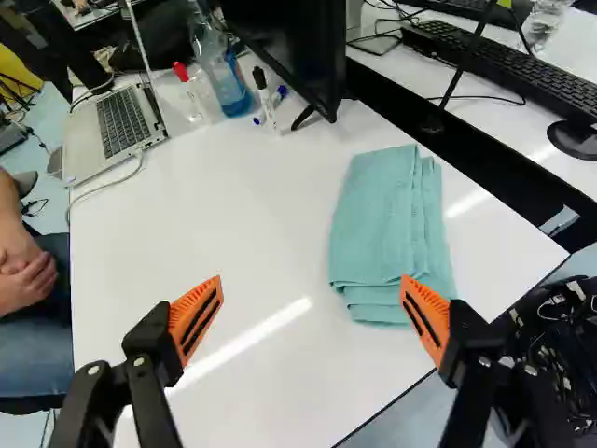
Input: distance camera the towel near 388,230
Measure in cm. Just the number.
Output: 27.7
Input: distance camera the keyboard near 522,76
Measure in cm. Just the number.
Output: 38.1
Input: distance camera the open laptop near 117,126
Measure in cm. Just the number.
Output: 50.9
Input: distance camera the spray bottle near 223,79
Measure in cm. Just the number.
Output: 42.5
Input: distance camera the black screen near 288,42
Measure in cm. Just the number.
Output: 36.3
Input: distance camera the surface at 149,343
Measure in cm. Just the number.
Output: 10.6
